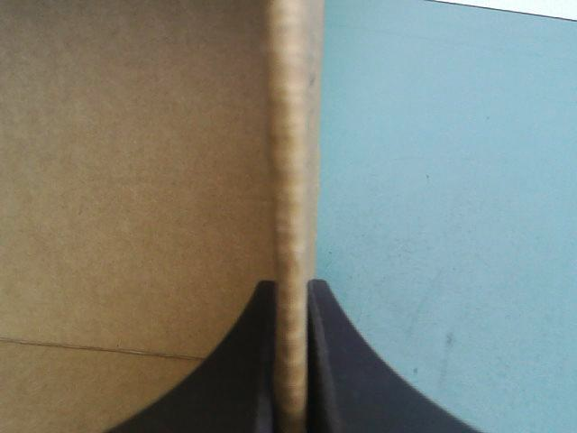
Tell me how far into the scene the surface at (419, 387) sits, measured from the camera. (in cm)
The camera is 35.7 centimeters from the surface at (419, 387).
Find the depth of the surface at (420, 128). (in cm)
44.0 centimeters, roughly.
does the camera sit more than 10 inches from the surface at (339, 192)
Yep.
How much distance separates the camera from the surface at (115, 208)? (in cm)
Roughly 17.6 centimeters.
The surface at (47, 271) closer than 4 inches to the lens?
Nope.
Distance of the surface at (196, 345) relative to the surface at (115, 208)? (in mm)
Just about 65 millimeters.
